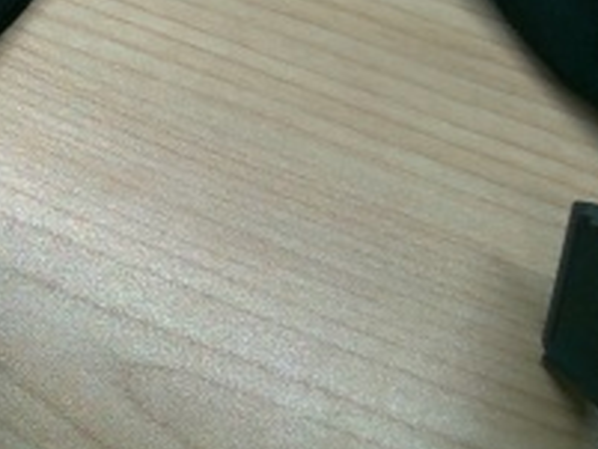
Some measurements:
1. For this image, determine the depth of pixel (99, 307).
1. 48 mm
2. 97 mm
2. 97 mm
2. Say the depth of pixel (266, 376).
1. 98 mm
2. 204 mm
1. 98 mm
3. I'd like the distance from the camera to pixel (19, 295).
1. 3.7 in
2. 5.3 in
1. 3.7 in
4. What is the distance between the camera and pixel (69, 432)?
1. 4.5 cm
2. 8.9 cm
2. 8.9 cm
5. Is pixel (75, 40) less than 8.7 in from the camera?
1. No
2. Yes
2. Yes
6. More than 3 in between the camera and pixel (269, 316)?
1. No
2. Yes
2. Yes
